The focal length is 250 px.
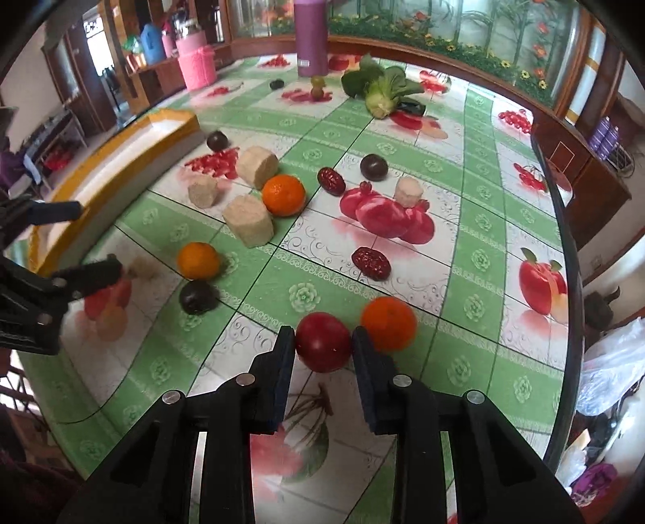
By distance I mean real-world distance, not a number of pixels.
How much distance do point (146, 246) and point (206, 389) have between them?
0.150m

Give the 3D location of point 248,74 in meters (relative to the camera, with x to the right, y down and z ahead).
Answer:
(-0.167, -0.456, 0.431)

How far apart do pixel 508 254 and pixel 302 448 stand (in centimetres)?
24.0

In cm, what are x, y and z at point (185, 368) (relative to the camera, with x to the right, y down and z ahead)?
(-9.6, 7.0, 14.7)

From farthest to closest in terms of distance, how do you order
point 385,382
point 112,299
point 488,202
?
point 488,202 → point 112,299 → point 385,382

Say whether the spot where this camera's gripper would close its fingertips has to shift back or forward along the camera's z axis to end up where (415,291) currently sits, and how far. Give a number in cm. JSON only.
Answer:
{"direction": "forward", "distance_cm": 4.6}

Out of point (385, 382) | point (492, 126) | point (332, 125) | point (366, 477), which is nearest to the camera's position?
point (385, 382)

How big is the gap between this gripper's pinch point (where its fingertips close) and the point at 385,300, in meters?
0.047

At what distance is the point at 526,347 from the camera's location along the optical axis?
0.480 ft

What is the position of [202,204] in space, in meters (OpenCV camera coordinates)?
(-0.112, -0.061, 0.213)

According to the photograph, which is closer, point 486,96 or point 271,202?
point 271,202

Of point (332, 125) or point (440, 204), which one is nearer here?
point (440, 204)

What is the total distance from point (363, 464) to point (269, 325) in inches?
4.47

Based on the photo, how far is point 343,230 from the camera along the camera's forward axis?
0.660ft

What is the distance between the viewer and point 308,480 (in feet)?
0.372

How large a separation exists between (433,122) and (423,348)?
33.3 cm

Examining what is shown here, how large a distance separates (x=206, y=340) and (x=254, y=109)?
1.113ft

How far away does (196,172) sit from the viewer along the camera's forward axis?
0.803 feet

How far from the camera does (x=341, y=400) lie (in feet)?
0.456

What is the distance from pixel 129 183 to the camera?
0.685 feet

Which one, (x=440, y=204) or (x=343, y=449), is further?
(x=440, y=204)

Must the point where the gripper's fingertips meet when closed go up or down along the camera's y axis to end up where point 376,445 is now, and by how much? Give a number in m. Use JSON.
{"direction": "down", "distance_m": 0.074}

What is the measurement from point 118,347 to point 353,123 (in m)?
0.365

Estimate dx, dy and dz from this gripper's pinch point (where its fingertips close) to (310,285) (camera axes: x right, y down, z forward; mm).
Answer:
(-8, -25, 49)

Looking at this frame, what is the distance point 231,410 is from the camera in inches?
2.43

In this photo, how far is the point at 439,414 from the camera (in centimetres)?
6.2

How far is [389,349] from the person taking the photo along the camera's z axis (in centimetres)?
14.1
